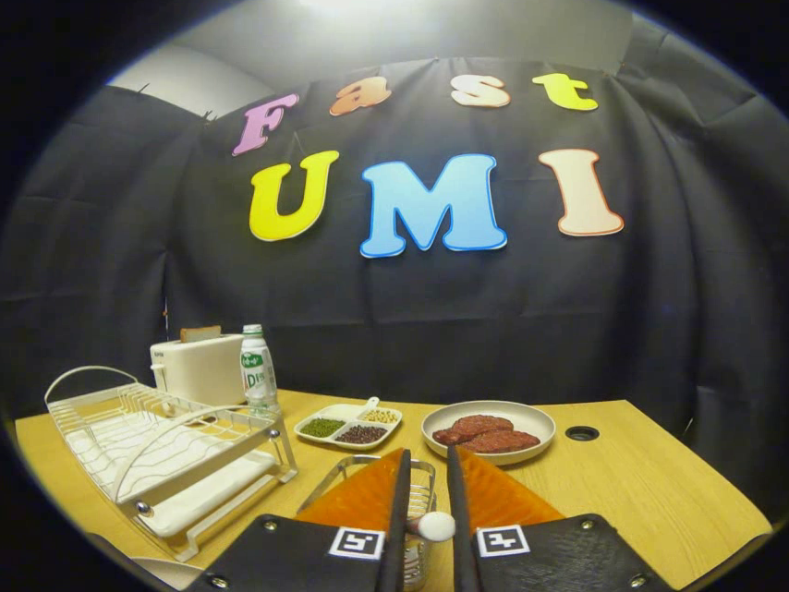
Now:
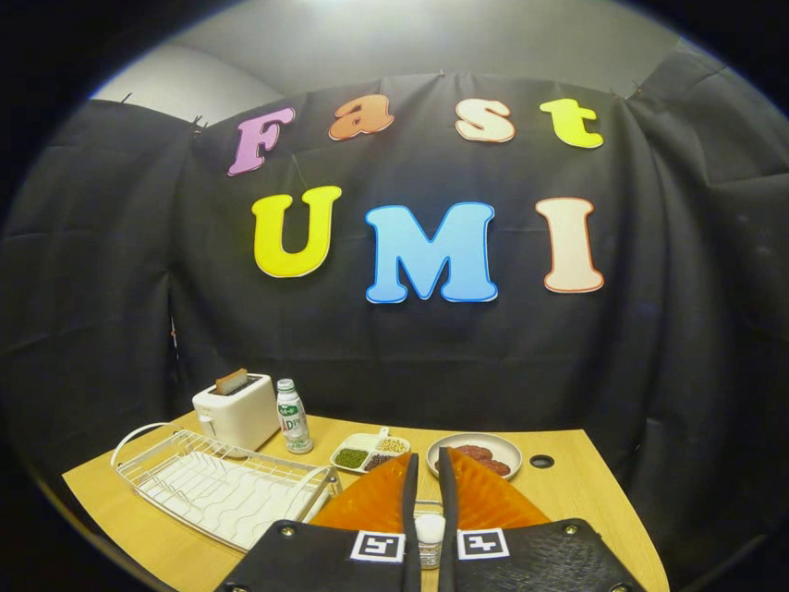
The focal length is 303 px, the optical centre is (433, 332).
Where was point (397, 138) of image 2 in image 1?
[395, 109]
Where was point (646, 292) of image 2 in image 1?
[670, 237]
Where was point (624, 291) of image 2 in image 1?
[646, 234]
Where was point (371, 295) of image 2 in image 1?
[366, 249]
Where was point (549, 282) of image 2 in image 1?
[563, 225]
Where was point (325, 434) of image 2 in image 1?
[303, 406]
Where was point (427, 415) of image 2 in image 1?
[432, 384]
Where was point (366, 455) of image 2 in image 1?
[342, 425]
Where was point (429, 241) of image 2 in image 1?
[428, 191]
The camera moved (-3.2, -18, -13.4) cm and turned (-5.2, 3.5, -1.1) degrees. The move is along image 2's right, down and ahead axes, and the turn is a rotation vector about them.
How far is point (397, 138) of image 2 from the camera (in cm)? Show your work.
Match in image 1: (395, 109)
Lens distortion: too large to triangulate
Estimated depth ≈ 71.6 cm
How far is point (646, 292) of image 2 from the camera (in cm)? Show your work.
Match in image 1: (670, 237)
Lens distortion: too large to triangulate
Estimated depth ≈ 68.0 cm
